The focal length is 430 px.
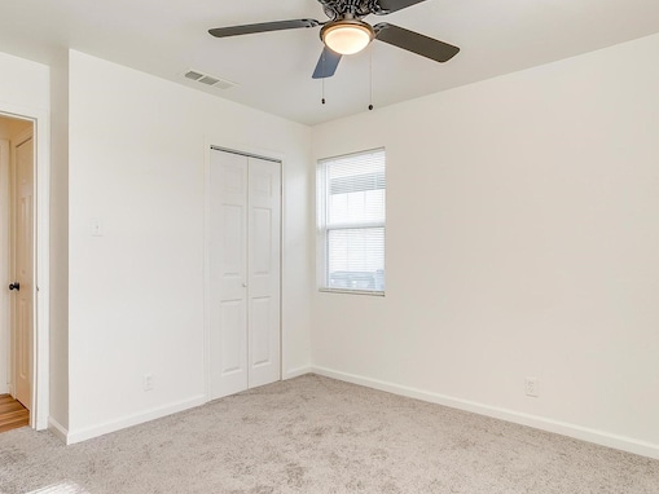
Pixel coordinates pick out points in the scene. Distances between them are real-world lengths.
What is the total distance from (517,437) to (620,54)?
2.51m

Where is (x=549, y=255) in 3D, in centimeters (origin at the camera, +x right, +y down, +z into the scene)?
(150, 6, 295)

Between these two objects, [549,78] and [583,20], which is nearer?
[583,20]

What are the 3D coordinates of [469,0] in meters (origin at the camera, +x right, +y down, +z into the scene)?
(0.71, -1.24, 2.20)

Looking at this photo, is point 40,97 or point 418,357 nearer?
point 40,97

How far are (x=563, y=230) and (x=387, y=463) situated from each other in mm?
1882

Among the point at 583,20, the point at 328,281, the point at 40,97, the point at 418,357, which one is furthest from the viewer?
the point at 328,281

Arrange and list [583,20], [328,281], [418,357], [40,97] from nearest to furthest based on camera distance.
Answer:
[583,20]
[40,97]
[418,357]
[328,281]

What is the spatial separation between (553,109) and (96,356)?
3.49m

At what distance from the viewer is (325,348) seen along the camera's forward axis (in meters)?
4.30

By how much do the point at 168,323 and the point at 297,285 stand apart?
1.39m

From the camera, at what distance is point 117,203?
117 inches

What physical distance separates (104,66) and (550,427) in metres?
3.88

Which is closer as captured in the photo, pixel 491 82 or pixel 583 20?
pixel 583 20

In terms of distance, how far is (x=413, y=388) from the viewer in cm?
362

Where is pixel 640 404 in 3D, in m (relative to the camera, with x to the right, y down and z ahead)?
(1.88, 0.95, 2.61)

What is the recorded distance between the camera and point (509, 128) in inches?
123

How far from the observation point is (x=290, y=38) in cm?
258

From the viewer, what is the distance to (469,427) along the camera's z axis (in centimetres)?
299

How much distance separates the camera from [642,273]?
2.61 m

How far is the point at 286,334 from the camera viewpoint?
4206 mm

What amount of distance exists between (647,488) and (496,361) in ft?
3.68

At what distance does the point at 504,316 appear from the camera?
315cm
